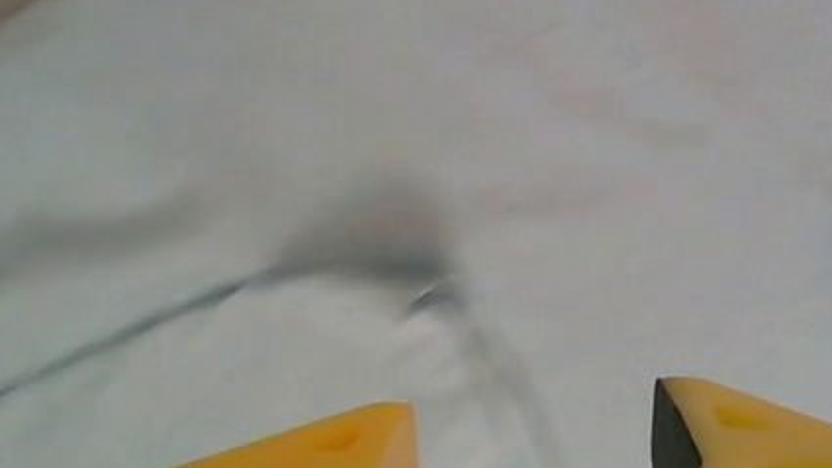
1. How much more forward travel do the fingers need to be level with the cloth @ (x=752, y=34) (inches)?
Looks like 5.7 in.
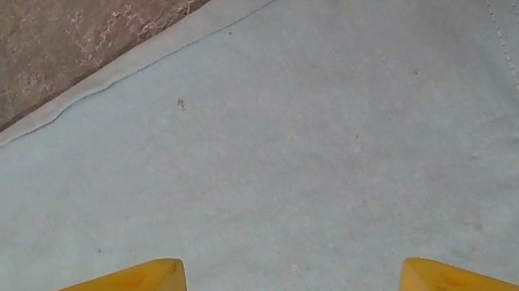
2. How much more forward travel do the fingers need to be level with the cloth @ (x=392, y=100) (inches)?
Looks like 2.9 in.
